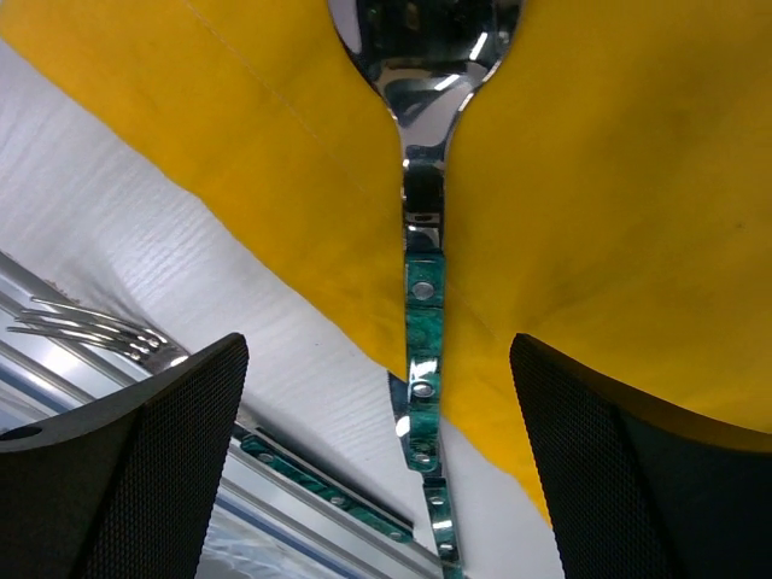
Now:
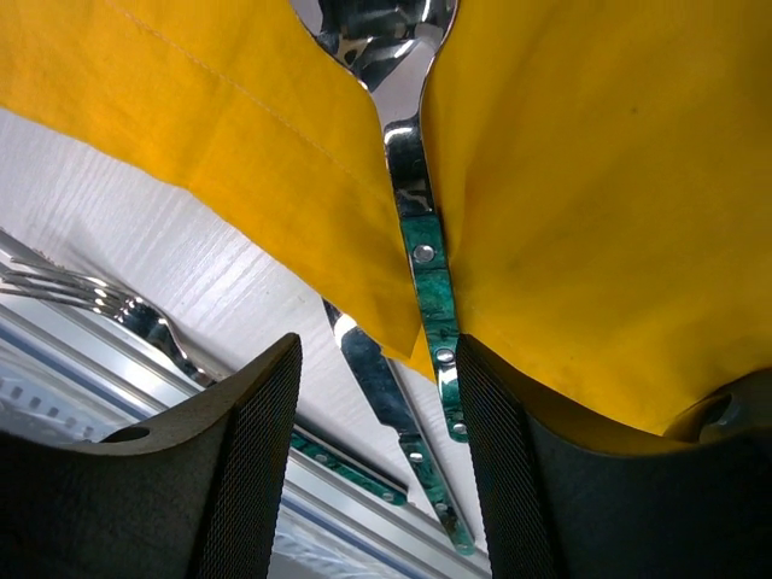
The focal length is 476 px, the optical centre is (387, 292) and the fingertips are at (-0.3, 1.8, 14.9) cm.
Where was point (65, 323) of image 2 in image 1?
[74, 362]
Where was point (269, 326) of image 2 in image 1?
[309, 375]
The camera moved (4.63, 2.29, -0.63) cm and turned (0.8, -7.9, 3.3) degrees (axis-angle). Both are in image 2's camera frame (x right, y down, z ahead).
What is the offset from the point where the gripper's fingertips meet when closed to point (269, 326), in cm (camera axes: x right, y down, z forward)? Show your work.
Same point in image 1: (309, 375)
Lens distortion: small
With the camera's turn undone = (309, 375) rotated by (-0.8, 7.9, -3.3) degrees = (380, 383)
Disparity in x = 380 - 269 = 111 px
Pixels from centre = 380 - 387 = -7 px
Depth = (focal length * move right - pixels from centre * move ahead) / disparity = (476 * 4.63 - (-7) * (-0.63)) / 111 = (2203.88 - 4.41) / 111 = 2199.47 / 111 = 19.8 cm
Right of the camera = (x - centre x) * depth / focal length = (269 - 387) * 19.8 / 476 = -4.9 cm
Down from the camera = (y - centre y) * depth / focal length = (326 - 292) * 19.8 / 476 = 1.4 cm
Offset = (right, down, depth) - fingertips = (-4.9, 1.4, 19.8) - (-0.3, 1.8, 14.9) = (-4.6, -0.4, 4.9) cm
Would the fingertips close on that exact spot? no
